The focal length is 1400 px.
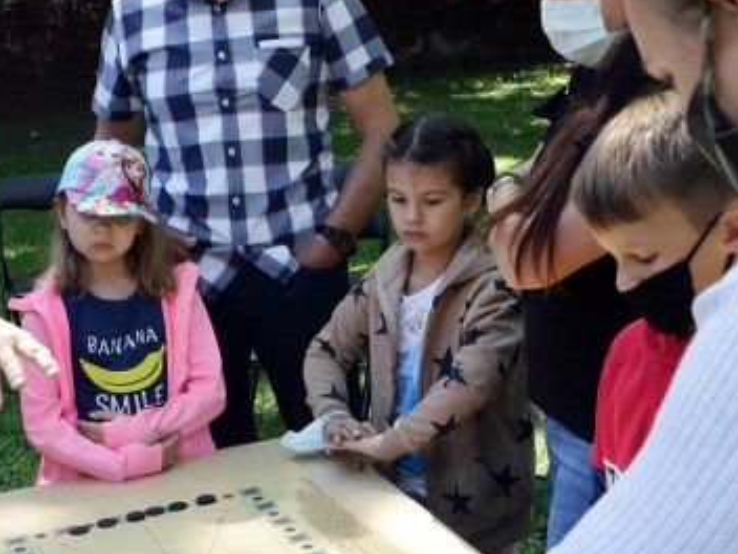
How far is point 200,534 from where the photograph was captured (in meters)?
2.40

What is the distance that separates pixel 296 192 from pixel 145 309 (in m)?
0.55

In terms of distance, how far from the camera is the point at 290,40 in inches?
135

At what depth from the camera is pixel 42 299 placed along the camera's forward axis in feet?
10.2

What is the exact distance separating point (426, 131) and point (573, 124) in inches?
26.9

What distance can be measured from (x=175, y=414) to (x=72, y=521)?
48 centimetres

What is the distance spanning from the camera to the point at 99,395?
3054 mm

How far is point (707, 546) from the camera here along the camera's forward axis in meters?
0.94

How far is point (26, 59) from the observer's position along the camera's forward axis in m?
13.2

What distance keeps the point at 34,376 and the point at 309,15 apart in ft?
3.79

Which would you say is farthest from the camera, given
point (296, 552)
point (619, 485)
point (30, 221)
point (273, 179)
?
point (30, 221)

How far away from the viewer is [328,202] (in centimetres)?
354

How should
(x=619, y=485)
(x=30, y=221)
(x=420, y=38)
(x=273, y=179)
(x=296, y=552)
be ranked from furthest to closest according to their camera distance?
(x=420, y=38) → (x=30, y=221) → (x=273, y=179) → (x=296, y=552) → (x=619, y=485)

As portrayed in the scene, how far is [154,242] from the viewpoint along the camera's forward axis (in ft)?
10.3

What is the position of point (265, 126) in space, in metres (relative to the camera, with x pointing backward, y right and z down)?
(-3.41, -0.25, -0.37)

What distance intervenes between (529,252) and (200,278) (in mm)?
1241

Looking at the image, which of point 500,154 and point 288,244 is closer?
point 288,244

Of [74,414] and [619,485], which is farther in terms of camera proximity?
[74,414]

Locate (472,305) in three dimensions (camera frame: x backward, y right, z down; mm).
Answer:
(-2975, 219, 60)

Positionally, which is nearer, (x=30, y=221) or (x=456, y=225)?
(x=456, y=225)

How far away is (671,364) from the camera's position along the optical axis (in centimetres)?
207

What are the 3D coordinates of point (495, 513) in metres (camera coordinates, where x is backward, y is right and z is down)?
(-2.99, 0.27, 0.50)

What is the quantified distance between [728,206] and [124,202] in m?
1.45
